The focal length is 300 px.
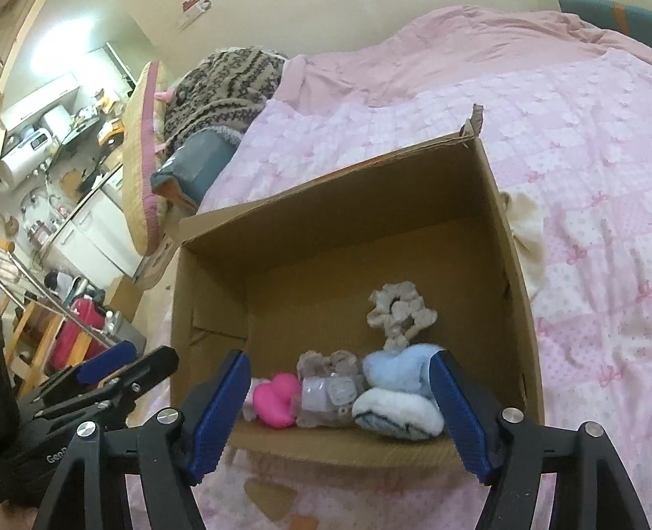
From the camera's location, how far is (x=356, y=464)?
14.0 centimetres

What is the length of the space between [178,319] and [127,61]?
3.705 meters

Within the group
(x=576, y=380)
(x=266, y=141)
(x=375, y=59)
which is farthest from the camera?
(x=375, y=59)

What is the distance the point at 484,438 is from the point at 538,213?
0.273 metres

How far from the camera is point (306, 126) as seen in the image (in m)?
0.799

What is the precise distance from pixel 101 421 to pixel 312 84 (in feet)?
3.472

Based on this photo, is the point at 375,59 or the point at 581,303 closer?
the point at 581,303

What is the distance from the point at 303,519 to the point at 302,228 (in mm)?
260

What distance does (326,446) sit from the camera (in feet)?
0.593

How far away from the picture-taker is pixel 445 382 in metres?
0.091

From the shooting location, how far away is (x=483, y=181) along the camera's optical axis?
170 mm

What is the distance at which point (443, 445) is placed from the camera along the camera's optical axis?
14.5cm

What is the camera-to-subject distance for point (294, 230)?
273 mm

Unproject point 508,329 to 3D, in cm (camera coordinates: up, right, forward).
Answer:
(-5.0, 14.3, 20.3)

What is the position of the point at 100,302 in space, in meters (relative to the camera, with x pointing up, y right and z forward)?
(-0.255, -1.666, 1.770)

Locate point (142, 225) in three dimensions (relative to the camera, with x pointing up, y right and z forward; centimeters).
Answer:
(11.3, -51.0, 73.0)

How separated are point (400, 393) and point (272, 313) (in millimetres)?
193

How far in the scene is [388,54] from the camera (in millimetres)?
1096

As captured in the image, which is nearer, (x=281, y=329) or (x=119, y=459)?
(x=119, y=459)

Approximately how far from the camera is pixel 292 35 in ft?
4.209

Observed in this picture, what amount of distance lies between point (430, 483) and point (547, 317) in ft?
0.565

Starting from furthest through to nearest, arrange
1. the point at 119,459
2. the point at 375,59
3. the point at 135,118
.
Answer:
1. the point at 375,59
2. the point at 135,118
3. the point at 119,459

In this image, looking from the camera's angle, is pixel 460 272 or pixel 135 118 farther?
pixel 135 118
